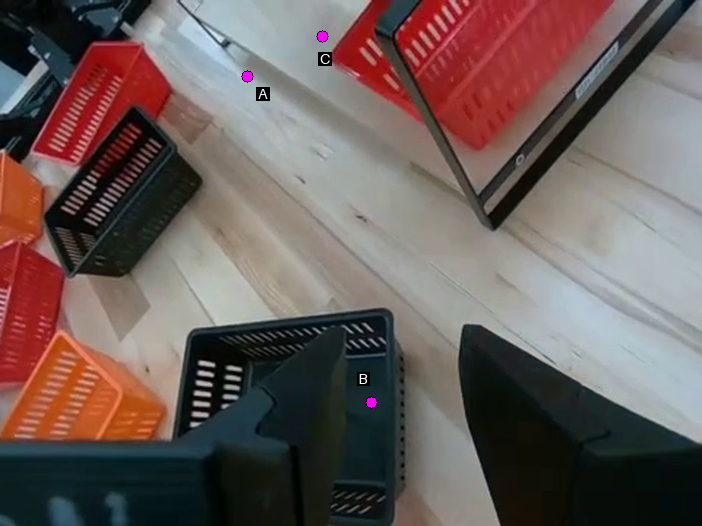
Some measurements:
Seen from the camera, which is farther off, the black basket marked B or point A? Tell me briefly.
Looks like point A.

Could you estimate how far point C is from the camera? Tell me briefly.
16.2 in.

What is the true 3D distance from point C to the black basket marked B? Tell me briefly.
12.0 in

